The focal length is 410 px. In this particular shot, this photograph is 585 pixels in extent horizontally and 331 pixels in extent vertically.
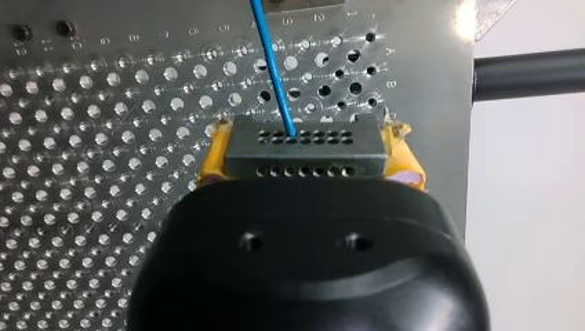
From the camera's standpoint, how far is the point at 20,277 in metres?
0.347

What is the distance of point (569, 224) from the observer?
0.318m

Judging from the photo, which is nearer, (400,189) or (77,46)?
(400,189)

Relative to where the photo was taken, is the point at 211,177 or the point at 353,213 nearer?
the point at 353,213

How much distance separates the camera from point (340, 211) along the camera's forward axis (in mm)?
84

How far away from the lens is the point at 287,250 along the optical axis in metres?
0.074

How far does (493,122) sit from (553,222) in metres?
0.097

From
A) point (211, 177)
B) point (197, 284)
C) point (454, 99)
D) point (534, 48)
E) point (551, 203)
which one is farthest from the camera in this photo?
point (551, 203)

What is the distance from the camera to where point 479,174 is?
1.024 ft

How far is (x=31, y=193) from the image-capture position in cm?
31.8

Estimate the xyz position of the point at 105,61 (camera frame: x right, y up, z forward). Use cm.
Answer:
(-12.4, 7.2, 27.7)

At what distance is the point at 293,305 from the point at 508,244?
320mm

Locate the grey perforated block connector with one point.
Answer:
[304, 146]

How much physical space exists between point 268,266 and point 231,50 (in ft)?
0.722

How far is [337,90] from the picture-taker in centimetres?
27.0

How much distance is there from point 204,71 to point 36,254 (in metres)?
0.211

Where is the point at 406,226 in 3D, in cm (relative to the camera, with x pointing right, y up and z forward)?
(2.2, -1.1, 8.0)

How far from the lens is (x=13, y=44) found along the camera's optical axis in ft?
0.911
